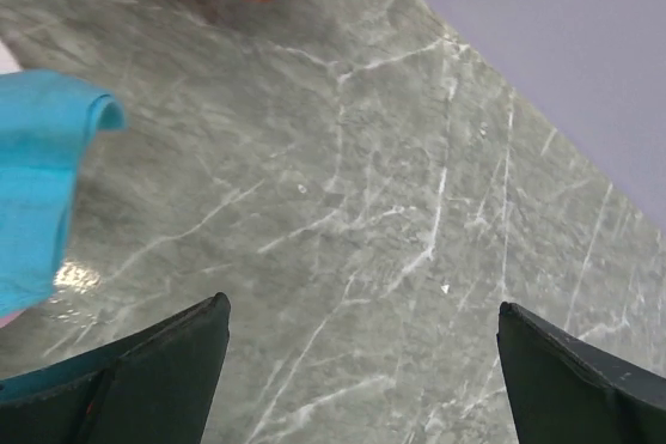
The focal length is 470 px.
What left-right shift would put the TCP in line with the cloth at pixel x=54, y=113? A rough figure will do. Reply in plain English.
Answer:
Roughly 13 centimetres to the left.
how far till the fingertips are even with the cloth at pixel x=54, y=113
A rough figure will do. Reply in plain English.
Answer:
Roughly 9 centimetres ahead of the tips.
